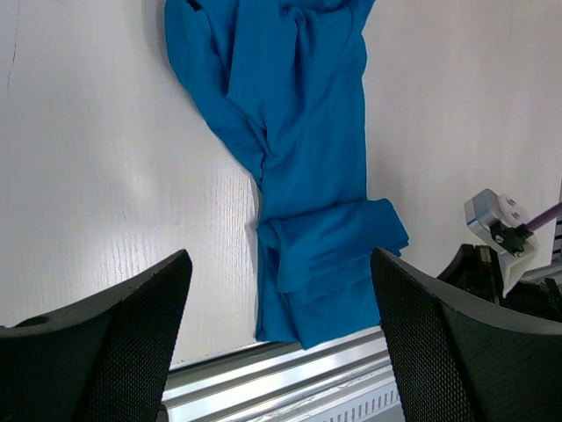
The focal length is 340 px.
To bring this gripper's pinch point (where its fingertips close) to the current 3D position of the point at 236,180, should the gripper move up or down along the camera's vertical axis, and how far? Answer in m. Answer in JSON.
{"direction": "up", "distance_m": 0.047}

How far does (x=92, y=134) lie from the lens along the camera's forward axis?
24.7cm

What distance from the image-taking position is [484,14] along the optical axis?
1.427ft

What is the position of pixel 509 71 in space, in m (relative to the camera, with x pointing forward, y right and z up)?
(0.476, 0.324, 0.201)

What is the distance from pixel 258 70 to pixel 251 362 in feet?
0.904

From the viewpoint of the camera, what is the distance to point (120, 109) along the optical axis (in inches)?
9.98

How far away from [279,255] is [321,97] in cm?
15.1

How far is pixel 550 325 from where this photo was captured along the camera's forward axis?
2.72 inches

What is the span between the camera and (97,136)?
0.249 meters

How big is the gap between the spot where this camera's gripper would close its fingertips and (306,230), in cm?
17.3

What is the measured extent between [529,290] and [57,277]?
1.220 feet

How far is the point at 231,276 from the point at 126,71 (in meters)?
0.190

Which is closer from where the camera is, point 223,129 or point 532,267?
point 223,129

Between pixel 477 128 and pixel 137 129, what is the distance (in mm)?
430

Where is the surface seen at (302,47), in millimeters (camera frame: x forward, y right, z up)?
(293, 17, 144)

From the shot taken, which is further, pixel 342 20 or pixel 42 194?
pixel 342 20

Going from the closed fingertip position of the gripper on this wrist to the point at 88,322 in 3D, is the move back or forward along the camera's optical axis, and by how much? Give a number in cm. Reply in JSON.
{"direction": "back", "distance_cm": 7.6}

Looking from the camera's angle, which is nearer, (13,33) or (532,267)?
(13,33)

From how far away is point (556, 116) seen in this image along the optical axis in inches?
21.91

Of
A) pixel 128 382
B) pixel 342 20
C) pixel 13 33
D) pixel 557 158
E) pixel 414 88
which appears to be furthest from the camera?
pixel 557 158

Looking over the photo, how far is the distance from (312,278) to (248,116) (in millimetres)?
163

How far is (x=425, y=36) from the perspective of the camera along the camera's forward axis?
1.278 ft

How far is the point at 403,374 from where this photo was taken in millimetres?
112

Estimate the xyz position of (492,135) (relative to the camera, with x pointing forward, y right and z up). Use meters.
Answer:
(0.477, 0.298, 0.110)

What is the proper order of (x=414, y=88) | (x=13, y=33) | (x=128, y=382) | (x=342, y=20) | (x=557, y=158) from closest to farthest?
(x=128, y=382)
(x=13, y=33)
(x=342, y=20)
(x=414, y=88)
(x=557, y=158)

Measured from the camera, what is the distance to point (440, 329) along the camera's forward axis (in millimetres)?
85

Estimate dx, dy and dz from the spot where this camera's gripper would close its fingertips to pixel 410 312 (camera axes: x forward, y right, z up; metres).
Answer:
(-0.044, 0.042, -0.014)
